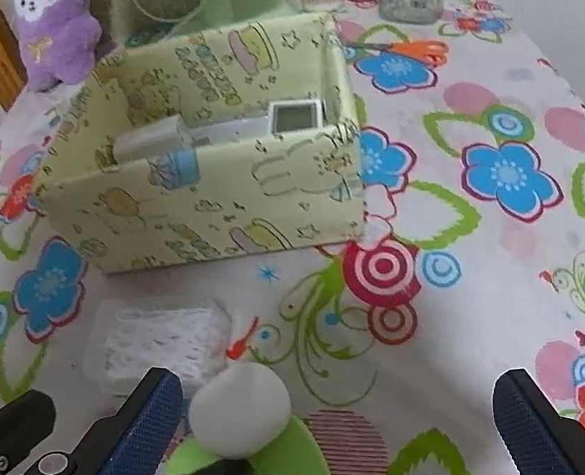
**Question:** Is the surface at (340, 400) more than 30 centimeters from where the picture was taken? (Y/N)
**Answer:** N

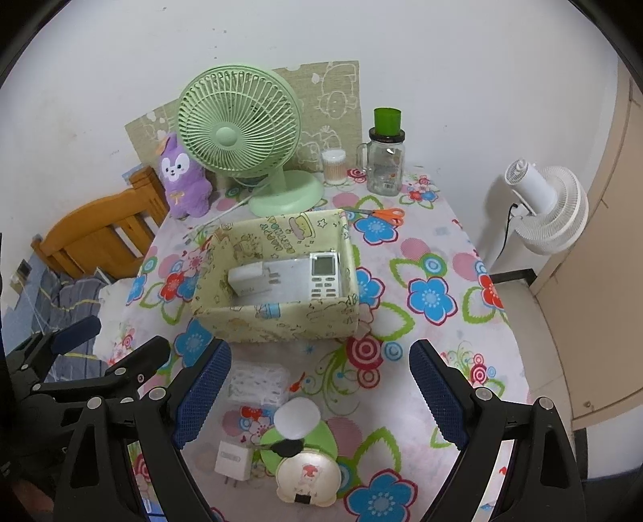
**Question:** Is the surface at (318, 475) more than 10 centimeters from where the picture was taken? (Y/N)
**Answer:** Y

